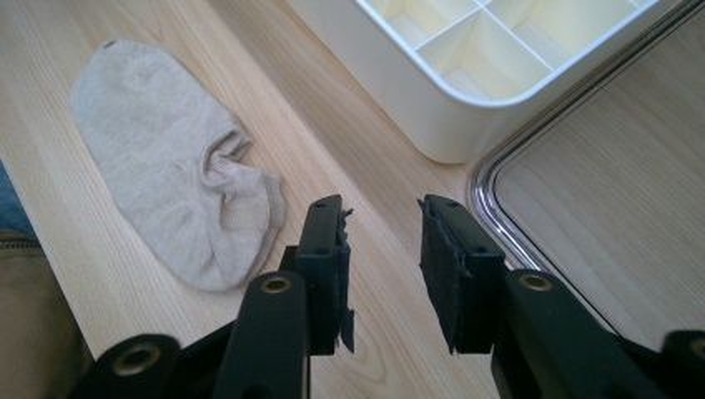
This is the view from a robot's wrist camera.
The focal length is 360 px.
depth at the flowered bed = Not in frame
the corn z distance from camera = Not visible
